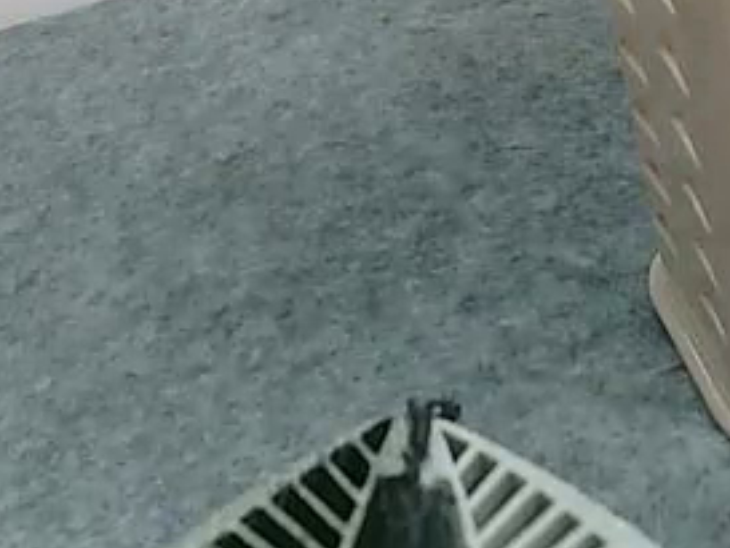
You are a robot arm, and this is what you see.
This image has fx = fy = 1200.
pixel (201, 241) camera range	0.36 metres
measured distance pixel (9, 30) to pixel (549, 287)	0.28 metres
range to pixel (9, 30)	0.48 metres
farther from camera (pixel (488, 116) vs pixel (549, 287))	pixel (488, 116)
pixel (442, 212) distance to camera	0.33 metres
